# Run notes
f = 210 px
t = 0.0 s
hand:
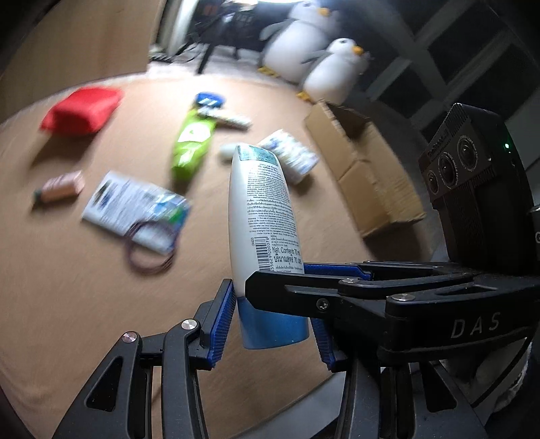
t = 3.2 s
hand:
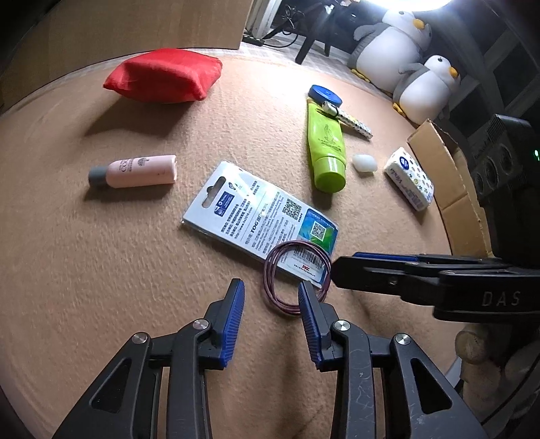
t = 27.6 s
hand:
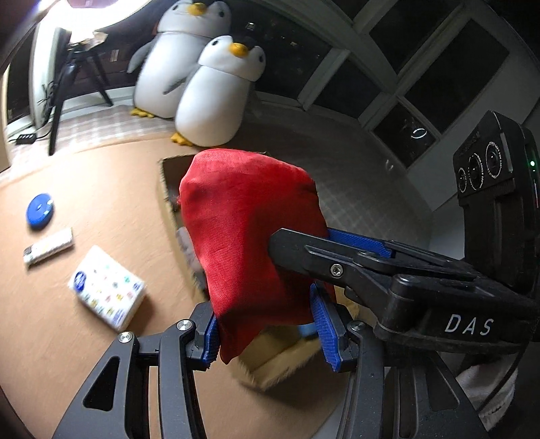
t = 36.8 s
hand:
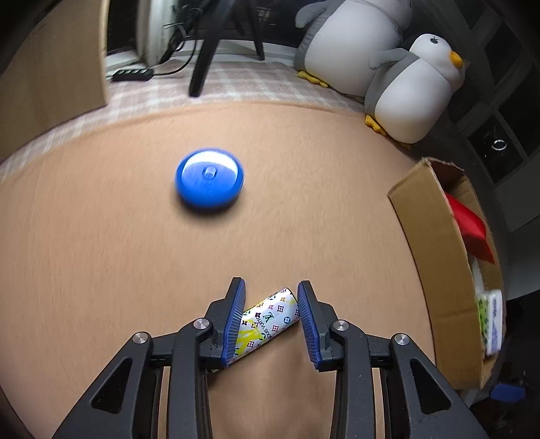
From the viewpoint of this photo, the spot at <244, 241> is 140 mm away.
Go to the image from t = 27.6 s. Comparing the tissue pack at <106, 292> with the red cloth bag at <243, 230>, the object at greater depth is the tissue pack.
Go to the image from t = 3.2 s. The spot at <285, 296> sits 137 mm from the camera.
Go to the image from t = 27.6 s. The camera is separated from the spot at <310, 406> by 188 mm.
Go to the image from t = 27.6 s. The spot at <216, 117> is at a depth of 287 mm.
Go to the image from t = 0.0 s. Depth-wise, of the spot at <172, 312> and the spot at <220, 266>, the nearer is the spot at <172, 312>.
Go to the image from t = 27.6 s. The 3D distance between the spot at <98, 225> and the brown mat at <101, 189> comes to 59 mm.
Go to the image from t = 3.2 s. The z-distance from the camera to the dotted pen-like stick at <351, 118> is 226 mm.
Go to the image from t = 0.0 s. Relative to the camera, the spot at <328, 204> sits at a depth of 304 mm.
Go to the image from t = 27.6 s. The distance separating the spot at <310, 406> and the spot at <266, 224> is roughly 245 mm.
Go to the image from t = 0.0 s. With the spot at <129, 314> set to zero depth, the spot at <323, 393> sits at 36 mm.
